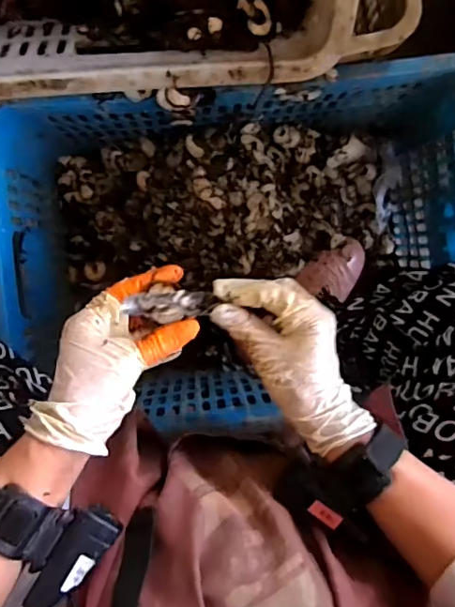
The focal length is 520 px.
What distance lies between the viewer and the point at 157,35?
468 mm

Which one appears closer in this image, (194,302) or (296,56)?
(194,302)

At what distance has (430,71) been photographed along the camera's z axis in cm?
50.0

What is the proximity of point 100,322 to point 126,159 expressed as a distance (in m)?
0.338

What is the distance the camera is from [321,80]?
0.492 metres

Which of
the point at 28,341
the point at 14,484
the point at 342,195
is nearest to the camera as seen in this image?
the point at 14,484

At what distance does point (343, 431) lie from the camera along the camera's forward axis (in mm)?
382

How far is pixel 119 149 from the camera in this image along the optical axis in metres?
0.656

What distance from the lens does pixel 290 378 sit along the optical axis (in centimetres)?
38.4

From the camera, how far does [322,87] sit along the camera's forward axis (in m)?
0.506

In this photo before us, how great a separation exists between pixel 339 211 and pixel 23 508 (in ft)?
1.786

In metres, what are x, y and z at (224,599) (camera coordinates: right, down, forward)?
(-0.002, 0.191, 0.359)

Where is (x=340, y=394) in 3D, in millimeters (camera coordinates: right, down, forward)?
(83, 65, 394)

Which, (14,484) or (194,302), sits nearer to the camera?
(14,484)

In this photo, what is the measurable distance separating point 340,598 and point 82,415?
21.4cm

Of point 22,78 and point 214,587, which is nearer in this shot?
point 214,587

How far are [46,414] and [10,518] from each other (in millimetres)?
64

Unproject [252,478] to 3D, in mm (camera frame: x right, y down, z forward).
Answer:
(20, 139, 435)

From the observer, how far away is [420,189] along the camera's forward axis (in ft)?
2.196

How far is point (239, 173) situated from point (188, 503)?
0.382m

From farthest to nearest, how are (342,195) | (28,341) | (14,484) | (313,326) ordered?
1. (342,195)
2. (28,341)
3. (313,326)
4. (14,484)

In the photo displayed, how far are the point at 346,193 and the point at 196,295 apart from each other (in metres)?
0.408

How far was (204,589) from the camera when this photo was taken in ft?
1.194
